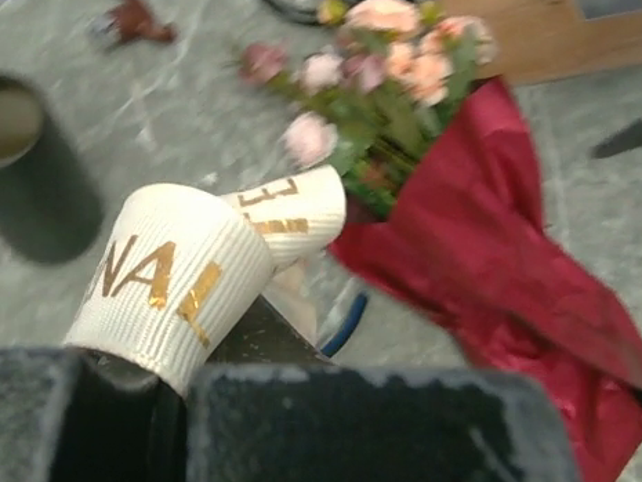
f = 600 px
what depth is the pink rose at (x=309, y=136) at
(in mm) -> That's 580 millimeters.
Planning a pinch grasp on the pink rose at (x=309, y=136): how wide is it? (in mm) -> roughly 47 millimeters
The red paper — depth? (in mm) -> Roughly 508 millimeters from the viewpoint.
